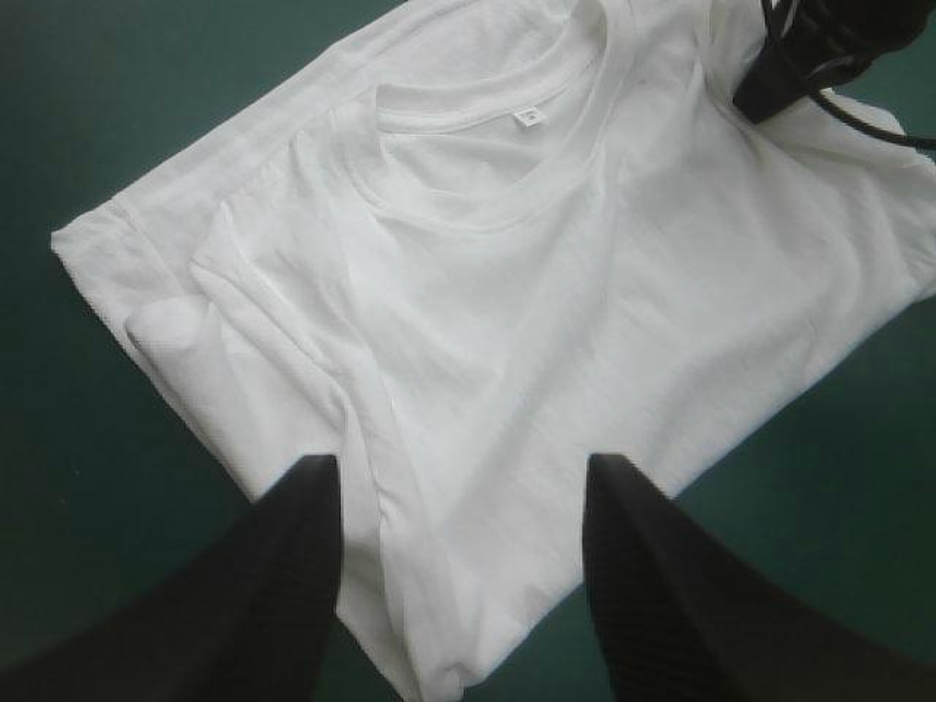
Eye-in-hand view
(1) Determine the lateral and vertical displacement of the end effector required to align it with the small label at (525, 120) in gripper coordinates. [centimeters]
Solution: right: 3.7 cm and up: 3.0 cm
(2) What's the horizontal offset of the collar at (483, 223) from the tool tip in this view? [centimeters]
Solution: right: 1.2 cm
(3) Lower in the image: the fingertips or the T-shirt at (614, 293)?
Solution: the fingertips
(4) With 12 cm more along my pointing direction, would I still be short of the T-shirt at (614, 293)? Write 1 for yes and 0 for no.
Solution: 1
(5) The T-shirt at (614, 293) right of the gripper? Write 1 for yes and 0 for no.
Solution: 1
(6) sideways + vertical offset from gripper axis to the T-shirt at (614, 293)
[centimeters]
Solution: right: 8.4 cm and down: 5.6 cm
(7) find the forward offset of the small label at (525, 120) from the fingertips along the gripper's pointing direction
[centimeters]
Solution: ~32.3 cm
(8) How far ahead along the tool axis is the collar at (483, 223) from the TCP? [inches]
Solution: ~11.2 in
